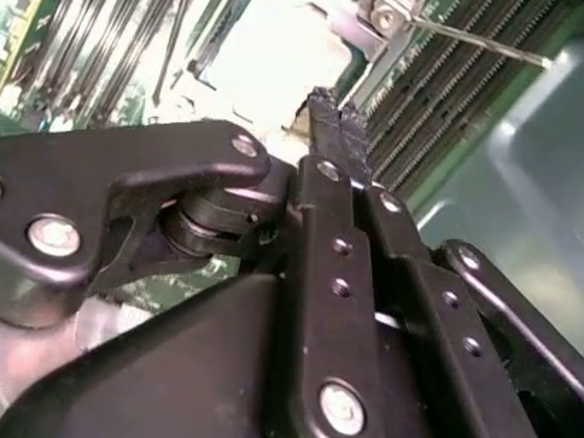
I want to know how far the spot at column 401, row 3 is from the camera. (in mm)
Approx. 199mm
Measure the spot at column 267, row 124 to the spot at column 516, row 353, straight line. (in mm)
Approx. 137mm
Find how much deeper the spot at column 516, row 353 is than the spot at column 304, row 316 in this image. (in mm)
Approx. 30mm
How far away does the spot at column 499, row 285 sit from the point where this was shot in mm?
Approx. 115mm
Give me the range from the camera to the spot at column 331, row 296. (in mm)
Approx. 81mm
